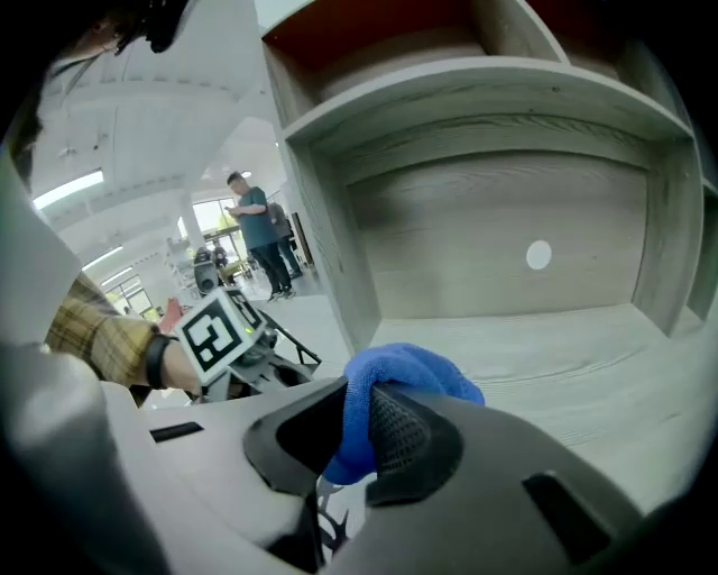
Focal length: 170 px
- cloth (x, y): column 396, row 375
- pixel column 357, row 345 observed depth: 0.26 m
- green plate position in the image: not found
- farther from lens, pixel column 397, row 427 or pixel column 221, row 238: pixel column 221, row 238
